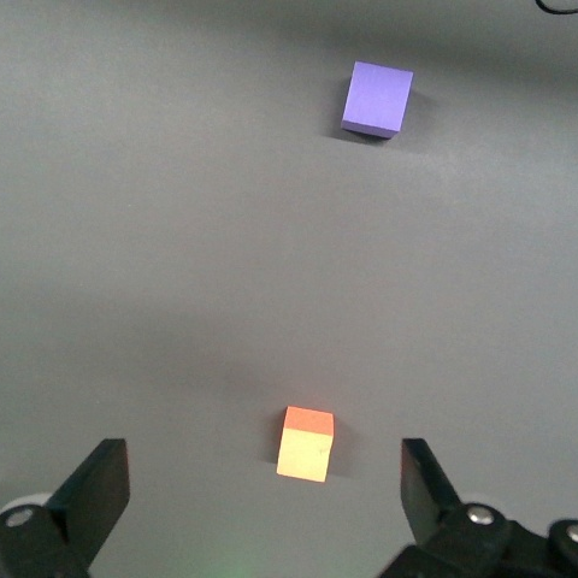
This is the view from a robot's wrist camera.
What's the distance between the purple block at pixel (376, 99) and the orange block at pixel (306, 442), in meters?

Roughly 0.395m.

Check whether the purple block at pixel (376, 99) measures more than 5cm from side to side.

Yes.

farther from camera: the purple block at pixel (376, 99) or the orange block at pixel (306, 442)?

The orange block.

